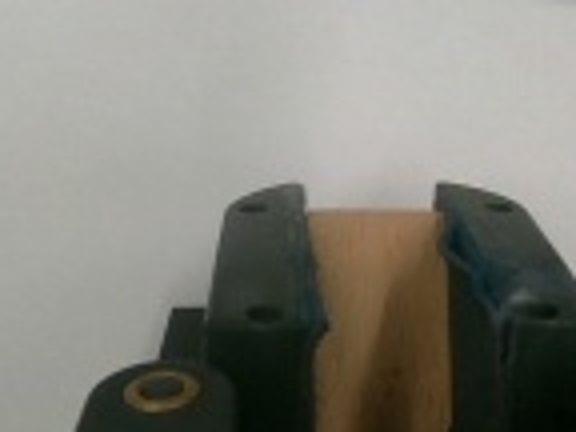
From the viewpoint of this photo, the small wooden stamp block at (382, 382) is 0.097 m away.
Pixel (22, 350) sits 0.111 m from the camera.
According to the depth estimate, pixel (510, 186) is 0.118 m from the camera.
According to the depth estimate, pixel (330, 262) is 0.101 m from the camera.
